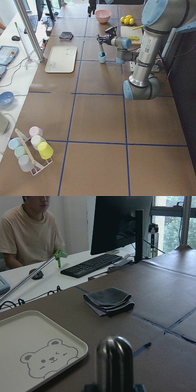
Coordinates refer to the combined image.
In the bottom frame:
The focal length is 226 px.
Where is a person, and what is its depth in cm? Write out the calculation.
Location: (30, 227)
Endpoints: (0, 224), (51, 214)
Apparent size = √((51 - 0)² + (224 - 214)²) = 52 px
Physical size ≈ 36.1 cm
Depth = focal length · physical size / apparent size = 226 · 36.1 / 52 = 156.9 cm
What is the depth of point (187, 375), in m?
0.426
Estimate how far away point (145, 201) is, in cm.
133.3
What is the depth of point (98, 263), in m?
1.384
